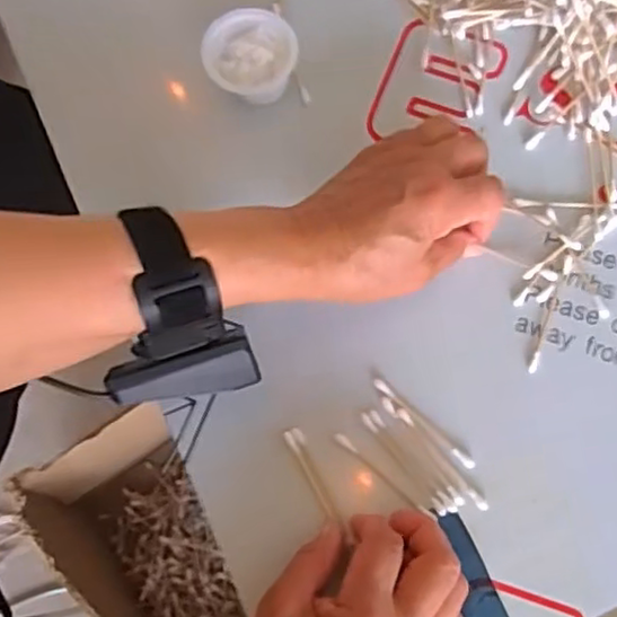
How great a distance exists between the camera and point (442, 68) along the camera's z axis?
1.541 feet

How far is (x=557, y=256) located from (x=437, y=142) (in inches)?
3.77

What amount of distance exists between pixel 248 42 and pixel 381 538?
0.296 meters

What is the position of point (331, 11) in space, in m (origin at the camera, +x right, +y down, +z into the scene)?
(0.019, -0.194, 0.515)

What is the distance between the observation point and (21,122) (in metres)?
0.505

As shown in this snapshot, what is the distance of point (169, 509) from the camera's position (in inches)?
32.42

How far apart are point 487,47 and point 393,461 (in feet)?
0.875

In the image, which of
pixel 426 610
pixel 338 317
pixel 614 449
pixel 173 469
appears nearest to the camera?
pixel 426 610

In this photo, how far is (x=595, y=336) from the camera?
1.330ft

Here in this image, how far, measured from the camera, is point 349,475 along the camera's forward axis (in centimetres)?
40.1

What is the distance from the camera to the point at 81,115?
59.5 centimetres

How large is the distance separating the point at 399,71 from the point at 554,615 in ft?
1.107

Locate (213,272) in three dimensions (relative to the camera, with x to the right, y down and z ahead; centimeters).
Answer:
(-4.1, -1.5, 35.5)

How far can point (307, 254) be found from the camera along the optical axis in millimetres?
368

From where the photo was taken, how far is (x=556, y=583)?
0.366m

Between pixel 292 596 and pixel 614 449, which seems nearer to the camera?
pixel 292 596

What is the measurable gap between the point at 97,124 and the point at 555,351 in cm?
38.0

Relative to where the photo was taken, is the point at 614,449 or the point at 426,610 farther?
the point at 614,449

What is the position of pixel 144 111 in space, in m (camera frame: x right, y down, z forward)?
(-0.113, -0.140, 0.588)

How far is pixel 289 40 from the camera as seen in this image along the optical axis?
460 millimetres

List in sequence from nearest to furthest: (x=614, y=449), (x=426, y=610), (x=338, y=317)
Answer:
(x=426, y=610), (x=614, y=449), (x=338, y=317)

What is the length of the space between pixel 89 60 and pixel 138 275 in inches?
11.68
